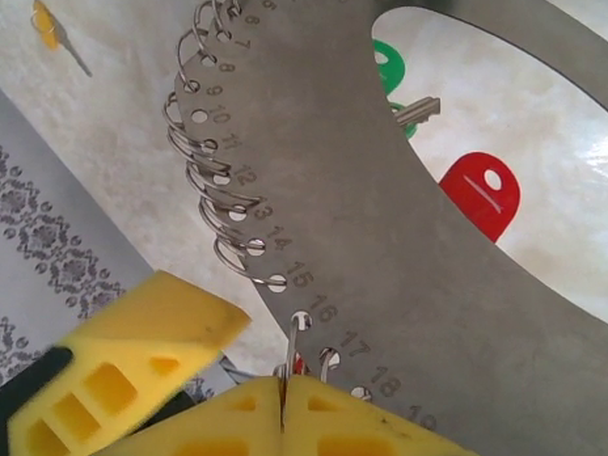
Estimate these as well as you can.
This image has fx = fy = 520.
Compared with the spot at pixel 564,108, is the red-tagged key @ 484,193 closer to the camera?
no
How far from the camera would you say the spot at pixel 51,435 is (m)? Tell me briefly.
The camera is 0.117 m from the spot at pixel 51,435.
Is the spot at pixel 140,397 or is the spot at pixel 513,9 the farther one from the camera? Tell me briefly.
It would be the spot at pixel 513,9.
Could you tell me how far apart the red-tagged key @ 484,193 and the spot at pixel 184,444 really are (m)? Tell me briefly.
They're about 0.181 m apart.
